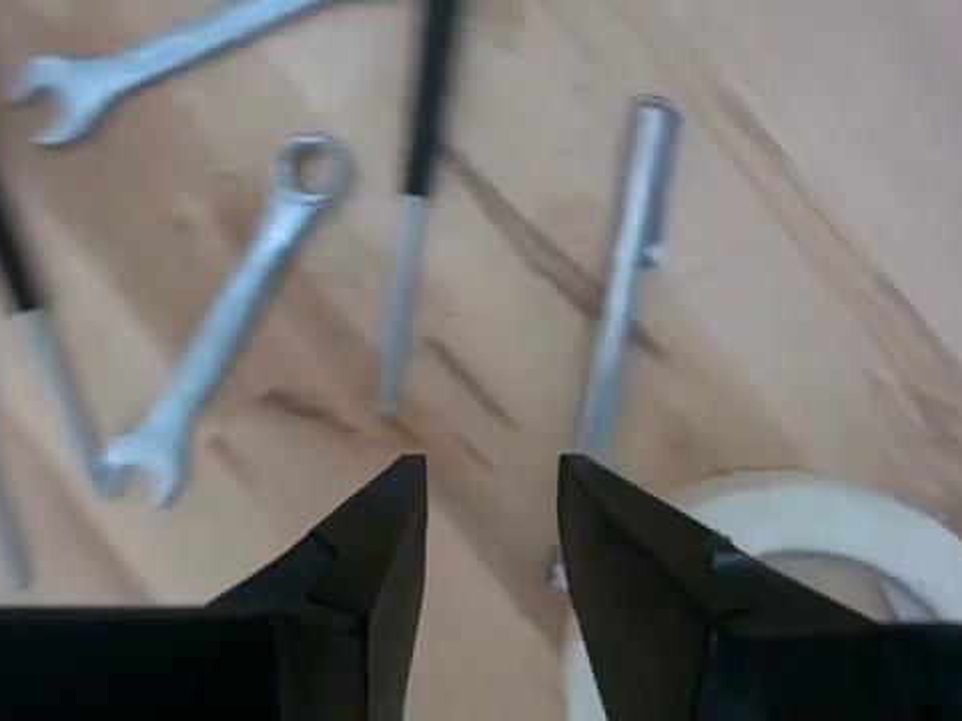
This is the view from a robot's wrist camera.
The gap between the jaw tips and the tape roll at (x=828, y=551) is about 104 mm.
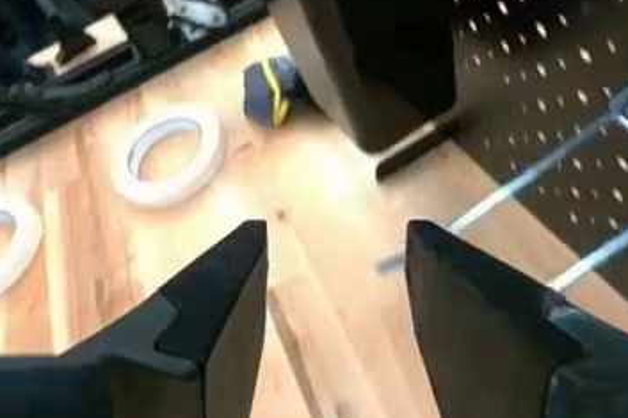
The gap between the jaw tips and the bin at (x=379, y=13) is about 172 mm.
